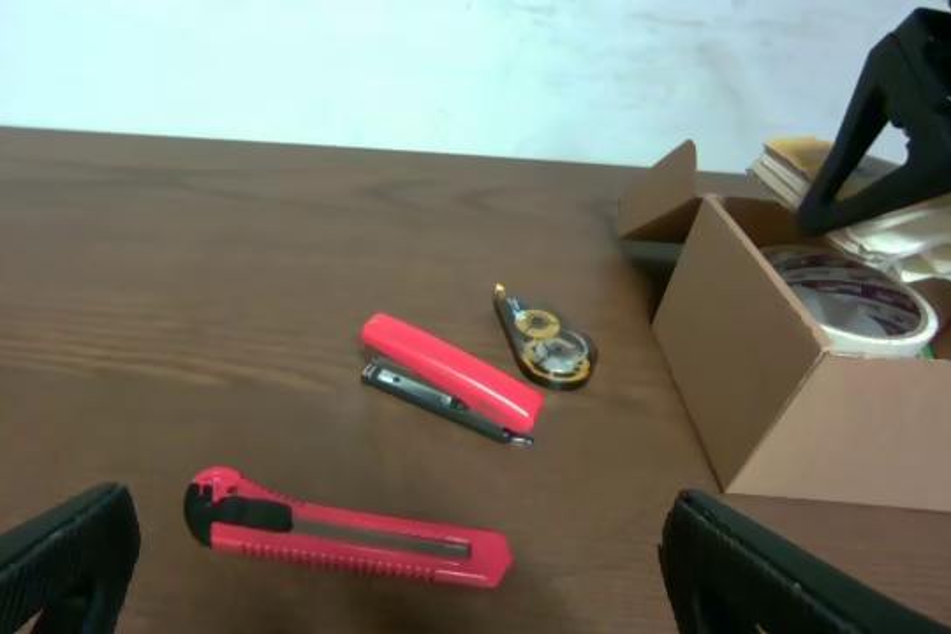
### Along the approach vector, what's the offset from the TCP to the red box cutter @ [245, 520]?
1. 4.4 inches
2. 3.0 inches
1

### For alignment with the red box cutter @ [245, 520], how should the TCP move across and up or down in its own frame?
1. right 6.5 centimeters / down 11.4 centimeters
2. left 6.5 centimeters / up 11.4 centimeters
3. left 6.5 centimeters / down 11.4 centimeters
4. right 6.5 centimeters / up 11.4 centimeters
3

